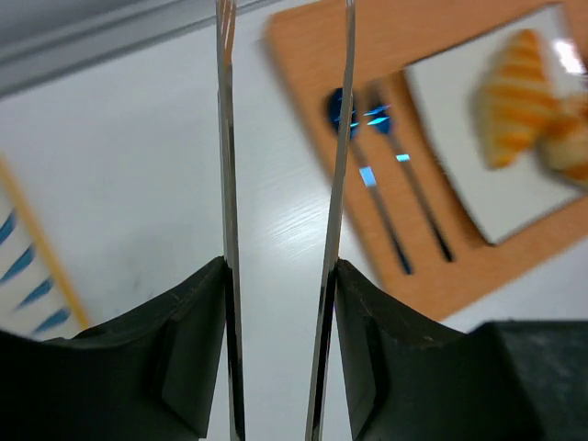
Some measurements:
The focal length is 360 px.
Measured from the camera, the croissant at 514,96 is 36.7 centimeters away.
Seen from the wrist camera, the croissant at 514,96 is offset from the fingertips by 23.3 centimeters to the right.
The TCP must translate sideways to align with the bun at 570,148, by 29.5 centimeters to the right.
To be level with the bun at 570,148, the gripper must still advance 21.5 centimeters.
